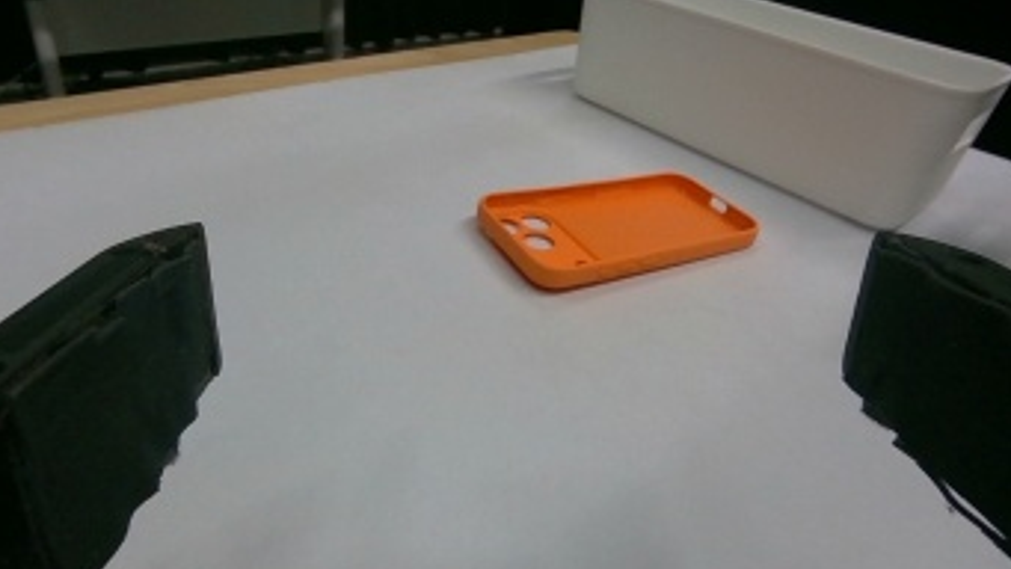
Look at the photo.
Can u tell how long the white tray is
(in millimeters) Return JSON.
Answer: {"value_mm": 258}
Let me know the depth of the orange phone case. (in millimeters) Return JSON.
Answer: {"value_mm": 348}
